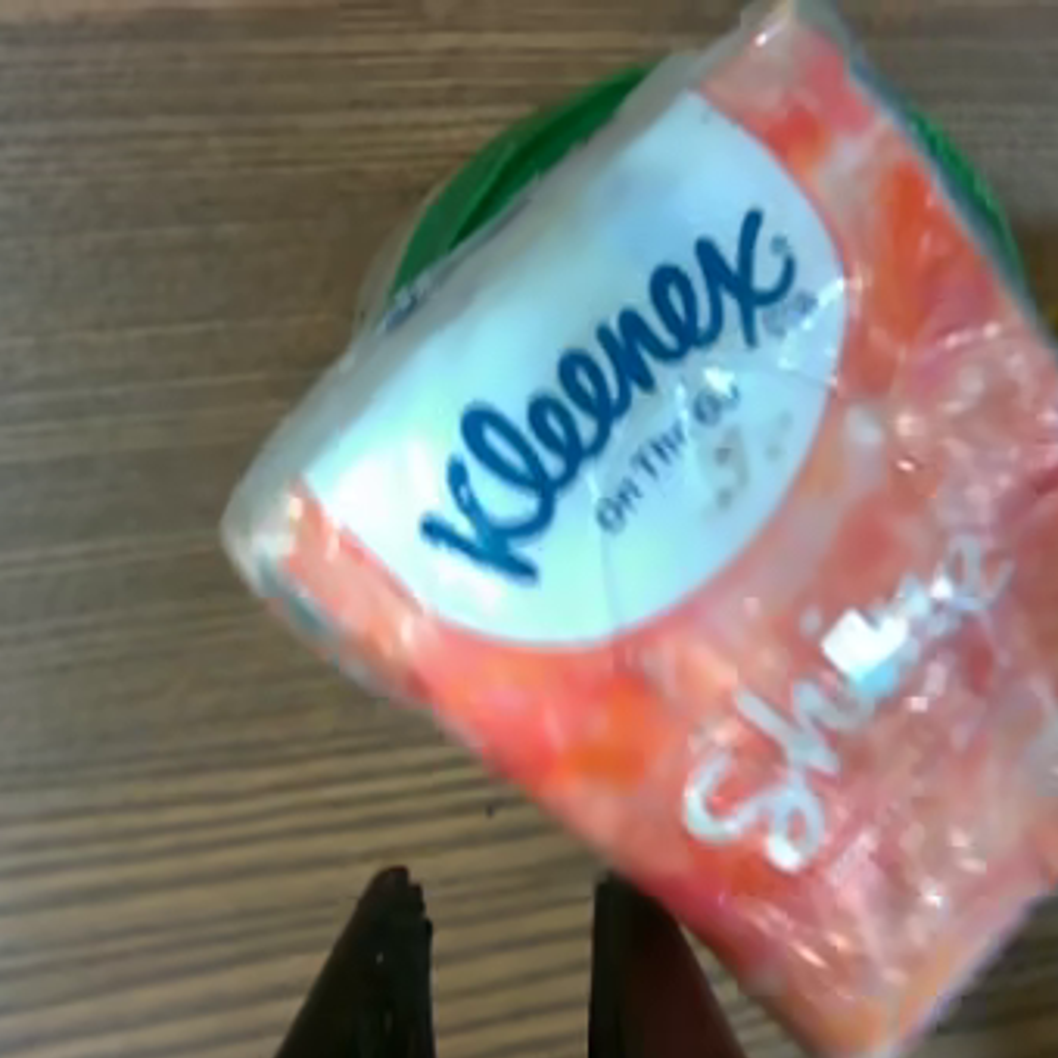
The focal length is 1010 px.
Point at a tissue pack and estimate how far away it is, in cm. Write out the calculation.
Location: (788, 530)
Opposite edges: (530, 789), (1025, 298)
Apparent span = √((1025 - 530)² + (789 - 298)²) = 697 px
True span ≈ 5.1 cm
Depth = focal length × true span / apparent span = 1010 × 5.1 / 697 = 7.4 cm
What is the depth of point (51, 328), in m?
0.16
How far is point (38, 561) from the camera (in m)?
0.17
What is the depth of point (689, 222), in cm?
6.5
